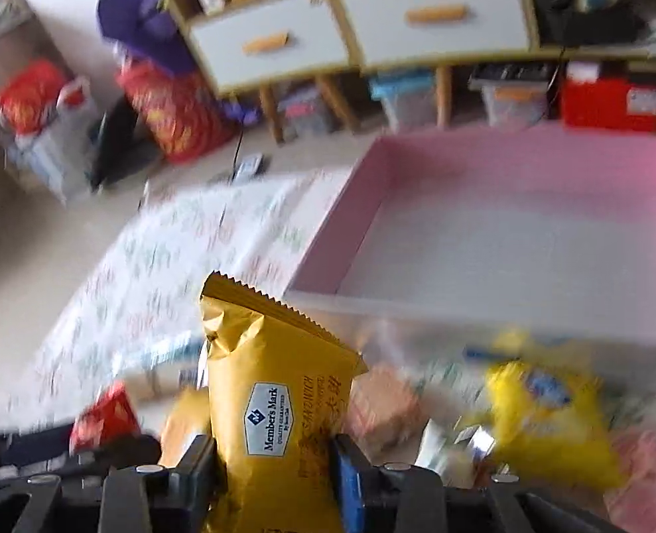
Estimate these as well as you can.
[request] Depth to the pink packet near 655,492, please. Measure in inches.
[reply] Its depth is about 6.4 inches.
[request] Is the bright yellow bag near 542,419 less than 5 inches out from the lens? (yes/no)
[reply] No.
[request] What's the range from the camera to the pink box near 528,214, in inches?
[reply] Its depth is about 13.7 inches.
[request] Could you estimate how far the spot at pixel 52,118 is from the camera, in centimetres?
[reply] It's about 138.9 centimetres away.
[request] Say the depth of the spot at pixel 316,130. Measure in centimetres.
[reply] Looks like 125.0 centimetres.
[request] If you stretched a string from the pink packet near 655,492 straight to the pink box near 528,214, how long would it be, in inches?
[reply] roughly 9.0 inches
